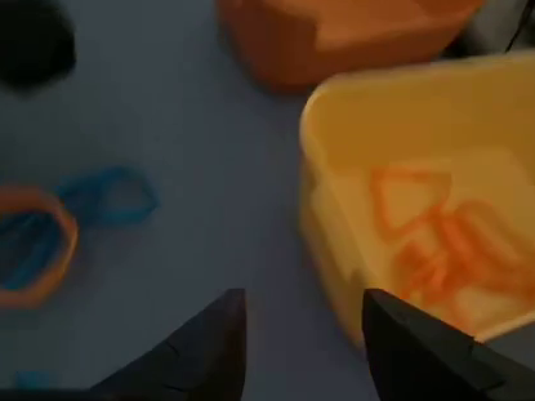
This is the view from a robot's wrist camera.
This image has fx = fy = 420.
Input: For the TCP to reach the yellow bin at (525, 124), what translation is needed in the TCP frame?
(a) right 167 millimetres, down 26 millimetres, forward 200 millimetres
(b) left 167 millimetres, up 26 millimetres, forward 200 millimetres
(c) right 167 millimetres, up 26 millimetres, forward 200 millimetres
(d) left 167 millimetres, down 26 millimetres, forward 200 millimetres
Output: (c) right 167 millimetres, up 26 millimetres, forward 200 millimetres
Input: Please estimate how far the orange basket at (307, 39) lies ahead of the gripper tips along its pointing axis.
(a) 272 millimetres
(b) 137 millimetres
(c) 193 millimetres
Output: (c) 193 millimetres
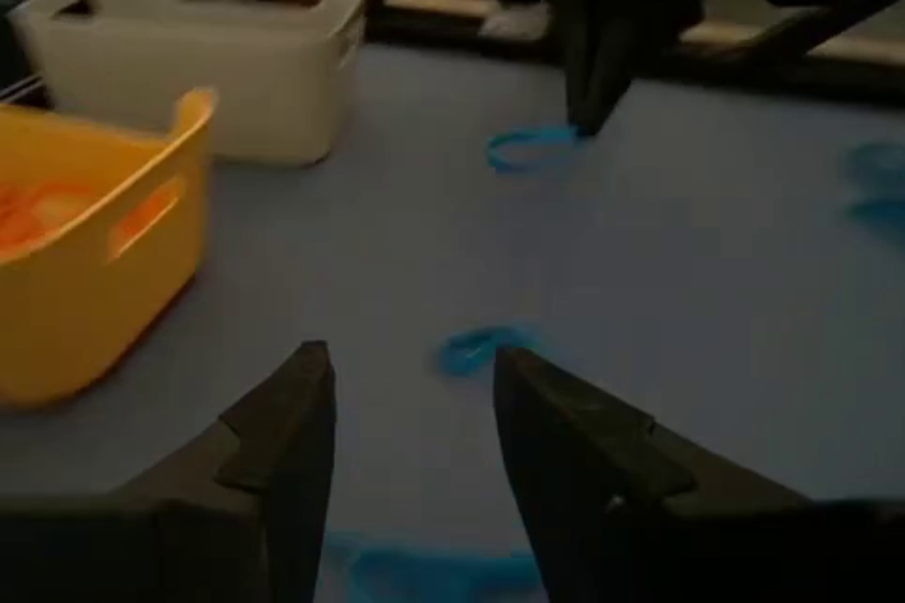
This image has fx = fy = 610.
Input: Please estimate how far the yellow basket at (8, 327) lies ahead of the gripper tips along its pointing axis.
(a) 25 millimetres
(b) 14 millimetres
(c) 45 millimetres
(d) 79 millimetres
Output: (d) 79 millimetres
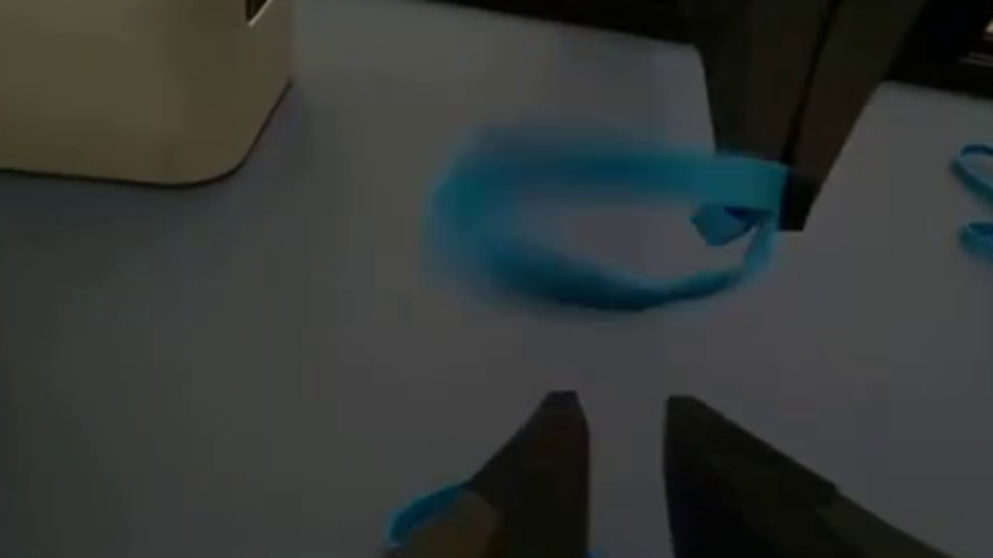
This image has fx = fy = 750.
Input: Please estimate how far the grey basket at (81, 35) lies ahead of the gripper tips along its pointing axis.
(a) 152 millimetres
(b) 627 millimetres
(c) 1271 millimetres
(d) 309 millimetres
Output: (a) 152 millimetres
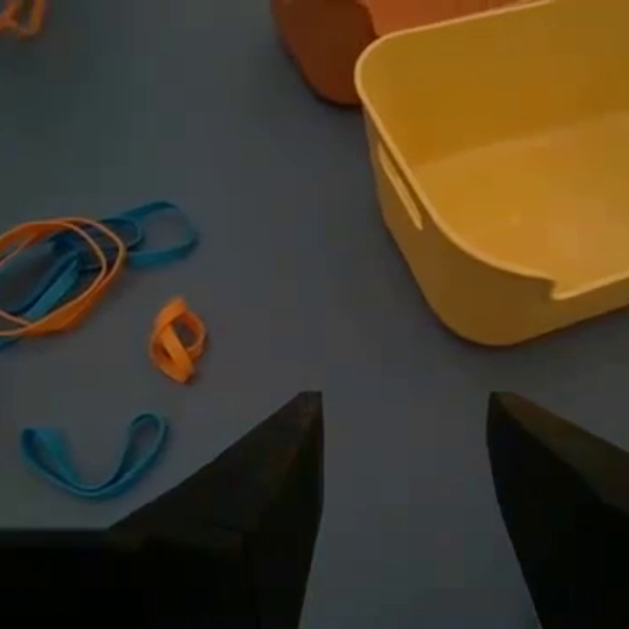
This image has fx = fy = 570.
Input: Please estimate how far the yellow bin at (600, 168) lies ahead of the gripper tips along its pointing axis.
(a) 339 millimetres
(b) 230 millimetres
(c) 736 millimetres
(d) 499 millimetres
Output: (b) 230 millimetres
